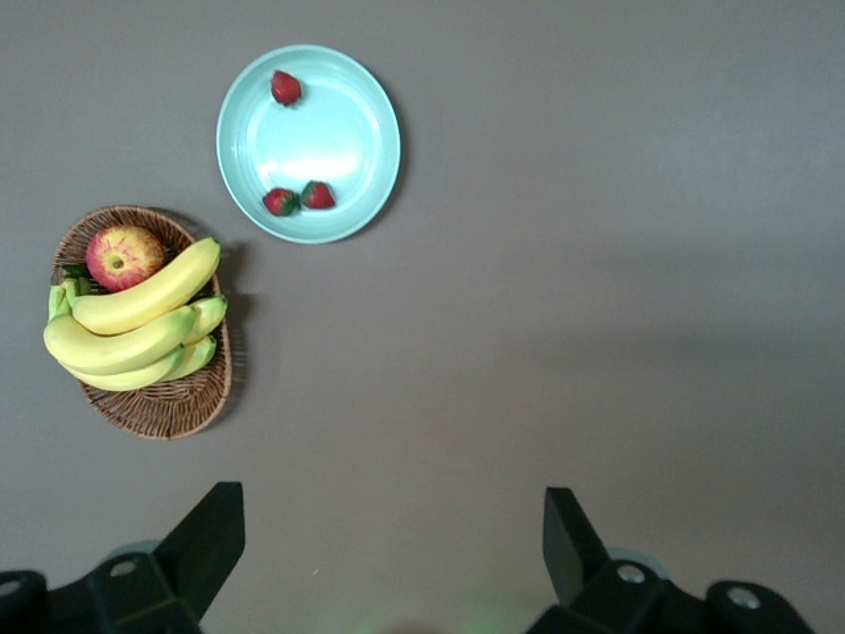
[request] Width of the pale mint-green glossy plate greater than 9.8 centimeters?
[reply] yes
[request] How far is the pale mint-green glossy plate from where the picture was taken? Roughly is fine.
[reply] about 55 centimeters
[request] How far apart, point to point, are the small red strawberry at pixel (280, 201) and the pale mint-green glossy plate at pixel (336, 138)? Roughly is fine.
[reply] about 9 centimeters
